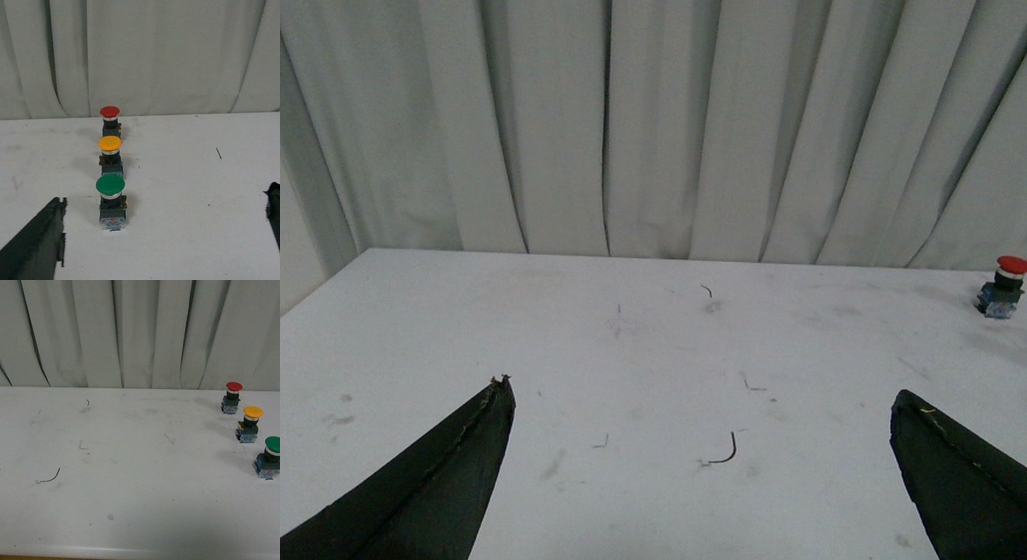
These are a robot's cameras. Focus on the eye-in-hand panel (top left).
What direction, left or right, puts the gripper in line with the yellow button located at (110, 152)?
left
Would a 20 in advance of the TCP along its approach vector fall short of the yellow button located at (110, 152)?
no
